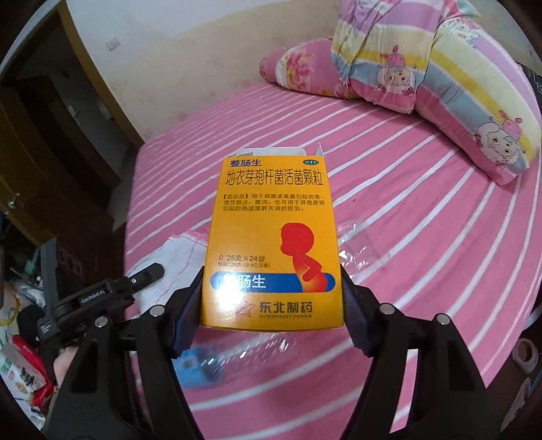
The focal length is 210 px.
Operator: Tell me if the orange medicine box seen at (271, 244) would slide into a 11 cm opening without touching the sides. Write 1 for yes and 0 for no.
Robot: 1
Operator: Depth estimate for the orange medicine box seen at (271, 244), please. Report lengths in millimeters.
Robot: 103 mm
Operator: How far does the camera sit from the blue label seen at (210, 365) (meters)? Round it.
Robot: 0.22 m
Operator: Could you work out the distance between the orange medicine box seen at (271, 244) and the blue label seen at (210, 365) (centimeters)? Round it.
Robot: 24 cm
